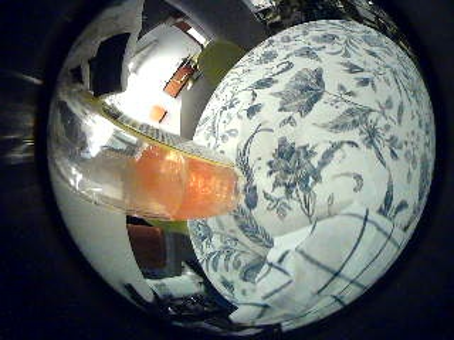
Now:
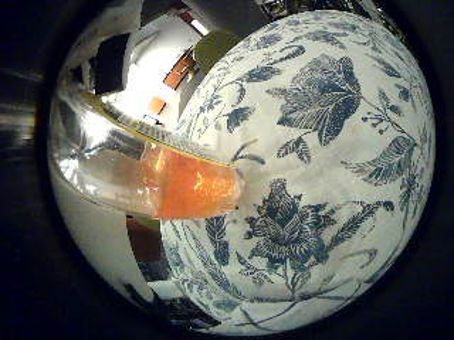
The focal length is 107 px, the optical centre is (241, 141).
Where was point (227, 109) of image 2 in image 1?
[245, 106]
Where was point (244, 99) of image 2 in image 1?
[256, 100]
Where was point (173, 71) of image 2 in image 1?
[173, 79]
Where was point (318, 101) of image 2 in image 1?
[299, 97]
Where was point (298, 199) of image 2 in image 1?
[294, 144]
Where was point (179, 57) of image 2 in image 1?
[178, 65]
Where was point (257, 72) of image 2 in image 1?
[262, 82]
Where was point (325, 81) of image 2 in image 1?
[304, 85]
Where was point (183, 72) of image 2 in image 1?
[183, 81]
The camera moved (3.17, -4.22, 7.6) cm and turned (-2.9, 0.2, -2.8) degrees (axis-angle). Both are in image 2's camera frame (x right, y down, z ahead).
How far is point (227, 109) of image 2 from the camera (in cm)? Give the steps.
Same point in image 1: (245, 106)
Lens distortion: small
With the camera's turn undone = (245, 106) rotated by (2.9, -0.2, 2.8) degrees = (247, 100)
Shift in x = 247 - 227 = 20 px
Pixels from centre = 247 - 241 = 6 px
Depth = (focal length · move right - pixels from centre · move ahead) / shift = (107 · 3.17 - 6 · 7.6) / 20 = (339.19 - 45.6) / 20 = 293.59 / 20 = 14.7 cm
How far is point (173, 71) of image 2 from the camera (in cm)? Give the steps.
Same point in image 1: (173, 79)
Lens distortion: too large to triangulate
Depth by eye ≈ 343.8 cm
